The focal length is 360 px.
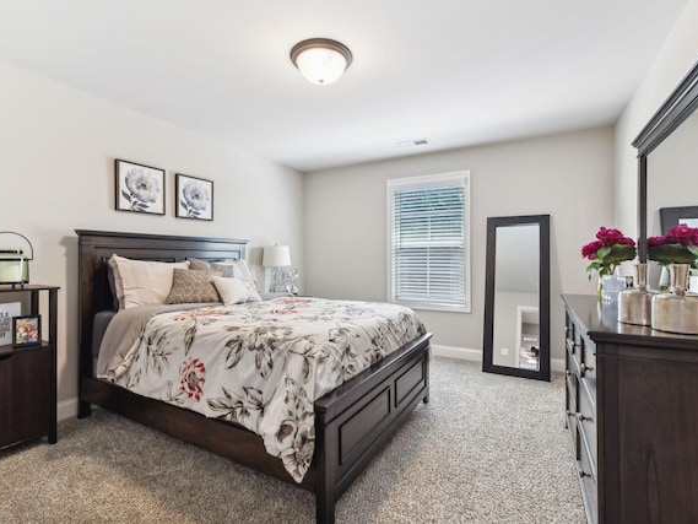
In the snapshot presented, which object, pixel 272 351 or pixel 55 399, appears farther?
pixel 55 399

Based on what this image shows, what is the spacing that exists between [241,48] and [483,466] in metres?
2.89

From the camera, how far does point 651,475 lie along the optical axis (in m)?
1.13

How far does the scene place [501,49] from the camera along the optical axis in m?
2.28

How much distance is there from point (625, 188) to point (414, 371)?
93.5 inches

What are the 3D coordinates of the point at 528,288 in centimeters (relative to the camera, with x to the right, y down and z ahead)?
(188, 28, 384)

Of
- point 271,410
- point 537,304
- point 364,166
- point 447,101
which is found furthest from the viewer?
point 364,166

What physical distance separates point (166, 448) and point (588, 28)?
3533mm

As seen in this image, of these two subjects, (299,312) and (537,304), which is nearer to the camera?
(299,312)

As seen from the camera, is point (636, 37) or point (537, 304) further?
point (537, 304)

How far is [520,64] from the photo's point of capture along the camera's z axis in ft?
8.04

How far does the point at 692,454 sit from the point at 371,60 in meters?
2.45

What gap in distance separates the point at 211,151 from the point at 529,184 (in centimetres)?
340

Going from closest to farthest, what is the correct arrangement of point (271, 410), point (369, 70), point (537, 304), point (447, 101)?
point (271, 410) < point (369, 70) < point (447, 101) < point (537, 304)

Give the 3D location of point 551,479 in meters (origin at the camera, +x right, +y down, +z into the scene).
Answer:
(1.09, 1.17, 1.98)

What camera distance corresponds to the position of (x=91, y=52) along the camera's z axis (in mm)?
2266

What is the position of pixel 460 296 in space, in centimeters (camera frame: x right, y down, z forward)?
(131, 40, 430)

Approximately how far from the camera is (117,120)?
3.01 metres

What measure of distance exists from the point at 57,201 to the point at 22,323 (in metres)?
0.94

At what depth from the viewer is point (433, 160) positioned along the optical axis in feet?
14.5

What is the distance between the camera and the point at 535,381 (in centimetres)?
357

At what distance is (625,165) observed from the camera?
3121 mm

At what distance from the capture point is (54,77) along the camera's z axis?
2597 mm
